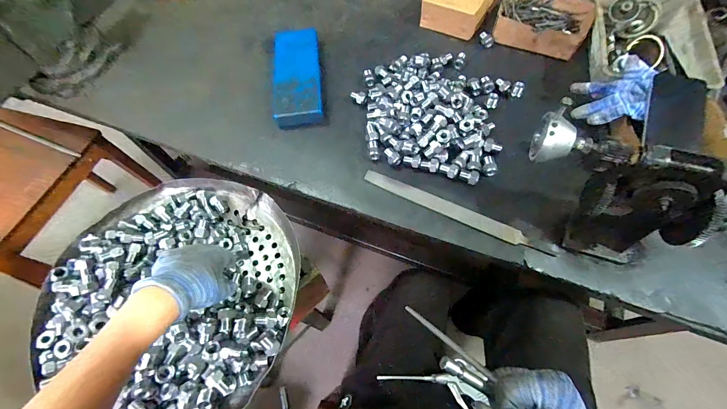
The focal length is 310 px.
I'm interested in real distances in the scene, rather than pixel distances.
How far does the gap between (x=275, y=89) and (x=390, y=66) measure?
0.751ft

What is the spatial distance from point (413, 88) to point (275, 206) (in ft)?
1.062

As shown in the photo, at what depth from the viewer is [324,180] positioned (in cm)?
52.8

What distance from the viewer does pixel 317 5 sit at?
77.0 centimetres

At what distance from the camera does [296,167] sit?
0.545 metres

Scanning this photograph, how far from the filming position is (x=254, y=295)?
48.5 cm

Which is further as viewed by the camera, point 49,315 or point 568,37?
point 568,37

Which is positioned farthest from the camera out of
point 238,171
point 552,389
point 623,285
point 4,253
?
point 4,253

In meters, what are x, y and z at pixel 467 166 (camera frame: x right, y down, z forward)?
(0.168, -0.062, 0.501)

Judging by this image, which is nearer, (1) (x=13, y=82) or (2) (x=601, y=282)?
(2) (x=601, y=282)

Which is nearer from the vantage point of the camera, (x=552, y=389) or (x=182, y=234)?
(x=552, y=389)

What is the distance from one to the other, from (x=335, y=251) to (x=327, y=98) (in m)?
0.631

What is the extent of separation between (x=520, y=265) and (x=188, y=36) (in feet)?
2.774

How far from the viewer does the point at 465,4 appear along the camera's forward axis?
628 millimetres

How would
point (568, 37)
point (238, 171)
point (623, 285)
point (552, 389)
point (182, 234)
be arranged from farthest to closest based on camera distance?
point (568, 37)
point (238, 171)
point (182, 234)
point (623, 285)
point (552, 389)

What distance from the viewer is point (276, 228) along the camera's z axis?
1.751ft

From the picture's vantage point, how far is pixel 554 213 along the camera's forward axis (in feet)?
1.512

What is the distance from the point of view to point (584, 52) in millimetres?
612

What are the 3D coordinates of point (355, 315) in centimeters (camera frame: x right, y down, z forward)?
(-2.5, 36.1, 100.9)

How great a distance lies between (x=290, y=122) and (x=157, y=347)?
394 millimetres

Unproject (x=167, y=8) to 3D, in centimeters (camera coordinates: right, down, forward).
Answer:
(-47.9, -47.9, 75.6)

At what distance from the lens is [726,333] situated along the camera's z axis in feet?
1.307

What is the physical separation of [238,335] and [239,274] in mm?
116
